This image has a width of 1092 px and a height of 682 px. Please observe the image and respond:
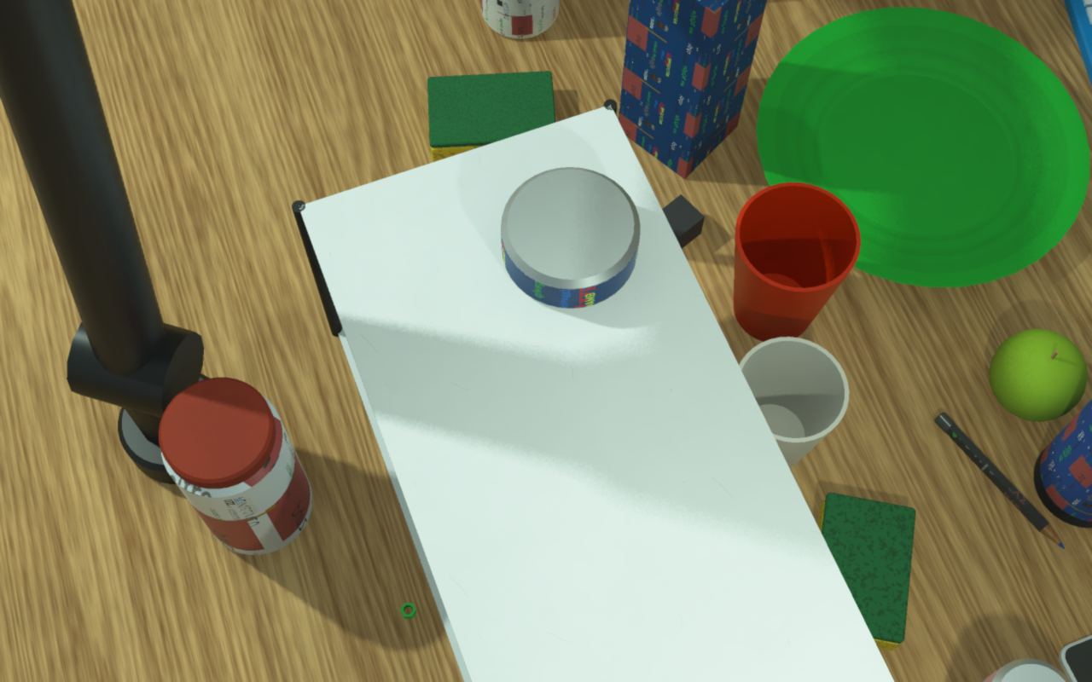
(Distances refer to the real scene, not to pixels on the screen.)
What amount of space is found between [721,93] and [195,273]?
1.400 feet

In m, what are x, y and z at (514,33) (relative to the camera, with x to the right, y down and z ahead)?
(-0.027, -0.258, 1.154)

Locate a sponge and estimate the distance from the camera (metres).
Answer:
[485, 109], 1.103 metres

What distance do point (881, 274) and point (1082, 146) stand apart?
20.8 cm

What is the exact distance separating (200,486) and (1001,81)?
0.722 meters

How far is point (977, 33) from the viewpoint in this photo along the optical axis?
3.760 feet

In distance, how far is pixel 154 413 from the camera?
2.882 feet

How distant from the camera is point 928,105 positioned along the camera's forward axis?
1.135 meters

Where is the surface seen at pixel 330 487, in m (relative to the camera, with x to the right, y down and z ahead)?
(-0.156, 0.106, 0.997)

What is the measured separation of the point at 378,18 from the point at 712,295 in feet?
1.241

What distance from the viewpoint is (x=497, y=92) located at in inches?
43.69

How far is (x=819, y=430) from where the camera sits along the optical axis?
3.195ft

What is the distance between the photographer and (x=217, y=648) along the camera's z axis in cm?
94.7

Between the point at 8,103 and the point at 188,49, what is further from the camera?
the point at 188,49

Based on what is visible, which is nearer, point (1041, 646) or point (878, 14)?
point (1041, 646)

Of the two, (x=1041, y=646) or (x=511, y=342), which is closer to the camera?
(x=511, y=342)

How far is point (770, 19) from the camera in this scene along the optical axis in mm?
1176

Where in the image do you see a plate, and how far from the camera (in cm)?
(929, 142), 111.9 cm

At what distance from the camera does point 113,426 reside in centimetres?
101.6
